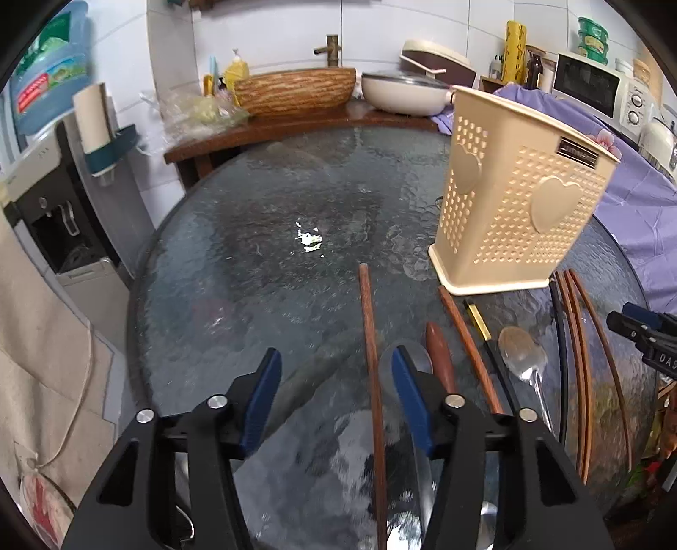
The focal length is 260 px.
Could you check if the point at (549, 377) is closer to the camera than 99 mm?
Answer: nope
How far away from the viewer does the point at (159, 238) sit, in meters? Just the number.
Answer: 0.27
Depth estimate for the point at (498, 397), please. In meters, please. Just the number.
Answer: 0.14
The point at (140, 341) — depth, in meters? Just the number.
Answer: 0.18
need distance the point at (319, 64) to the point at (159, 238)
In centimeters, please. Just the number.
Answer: 96
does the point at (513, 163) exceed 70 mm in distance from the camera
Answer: yep
